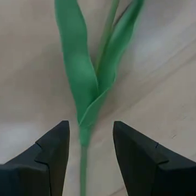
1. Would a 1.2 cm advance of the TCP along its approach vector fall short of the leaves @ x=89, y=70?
yes
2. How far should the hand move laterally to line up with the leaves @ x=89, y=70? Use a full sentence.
To be in line with the leaves @ x=89, y=70, the fingertips should slide 0.2 cm left.
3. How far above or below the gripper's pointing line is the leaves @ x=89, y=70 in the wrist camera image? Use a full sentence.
In the eye-in-hand camera, the up/down gap between the gripper's aim and the leaves @ x=89, y=70 is 3.2 cm up.
